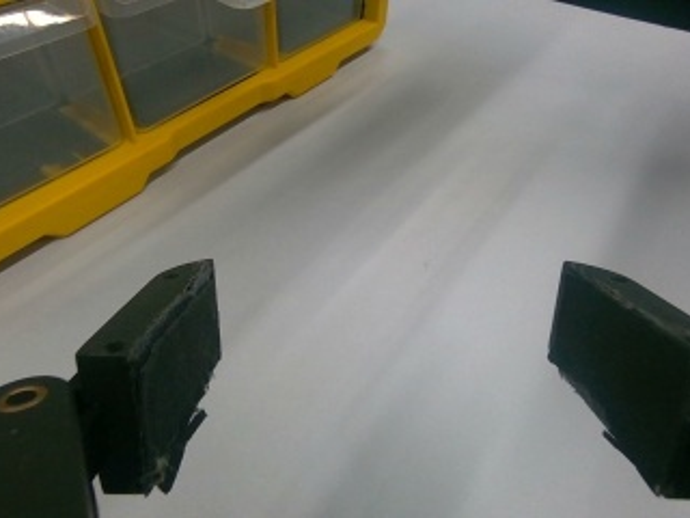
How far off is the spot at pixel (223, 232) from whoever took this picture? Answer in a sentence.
Along the camera's viewing axis, the spot at pixel (223, 232) is 10.2 in out.
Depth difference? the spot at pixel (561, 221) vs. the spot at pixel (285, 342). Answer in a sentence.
Seen from the camera, the spot at pixel (561, 221) lies further off than the spot at pixel (285, 342) by about 2.6 in.
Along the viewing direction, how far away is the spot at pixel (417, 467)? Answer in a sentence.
The spot at pixel (417, 467) sits 7.1 in from the camera.
